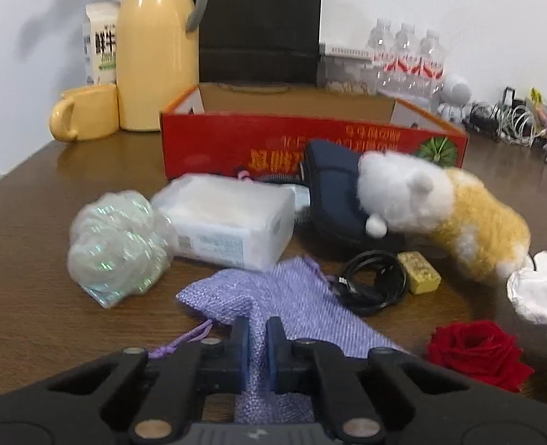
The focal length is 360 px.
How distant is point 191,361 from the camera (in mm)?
86

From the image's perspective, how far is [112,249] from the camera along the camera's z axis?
0.582ft

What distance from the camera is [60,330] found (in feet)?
0.55

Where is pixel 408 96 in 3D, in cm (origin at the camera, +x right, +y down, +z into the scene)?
(28.2, -26.5, 67.2)

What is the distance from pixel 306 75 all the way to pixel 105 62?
0.38 metres

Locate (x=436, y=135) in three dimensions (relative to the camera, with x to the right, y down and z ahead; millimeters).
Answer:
(173, -93, 340)

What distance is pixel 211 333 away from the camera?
0.581 feet

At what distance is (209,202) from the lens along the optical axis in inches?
8.81

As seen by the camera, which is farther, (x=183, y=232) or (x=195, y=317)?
(x=183, y=232)

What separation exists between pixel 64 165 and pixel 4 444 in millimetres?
437

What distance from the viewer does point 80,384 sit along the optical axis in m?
0.07

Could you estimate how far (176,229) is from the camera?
21.5 centimetres

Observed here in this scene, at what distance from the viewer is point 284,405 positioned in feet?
0.40

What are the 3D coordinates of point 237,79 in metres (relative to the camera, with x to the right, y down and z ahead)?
(-0.068, -0.276, 0.645)

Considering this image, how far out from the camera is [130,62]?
0.48 m

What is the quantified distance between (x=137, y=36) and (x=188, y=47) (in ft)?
0.27

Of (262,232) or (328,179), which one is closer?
(262,232)

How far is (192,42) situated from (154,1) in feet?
0.31

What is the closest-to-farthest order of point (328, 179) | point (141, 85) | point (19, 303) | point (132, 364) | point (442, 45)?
point (132, 364)
point (19, 303)
point (328, 179)
point (141, 85)
point (442, 45)

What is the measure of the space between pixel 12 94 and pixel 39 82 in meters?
0.10

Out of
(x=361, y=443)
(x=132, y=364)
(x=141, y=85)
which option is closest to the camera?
(x=361, y=443)

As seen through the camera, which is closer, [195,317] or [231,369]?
[231,369]

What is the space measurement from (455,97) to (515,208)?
48.6cm
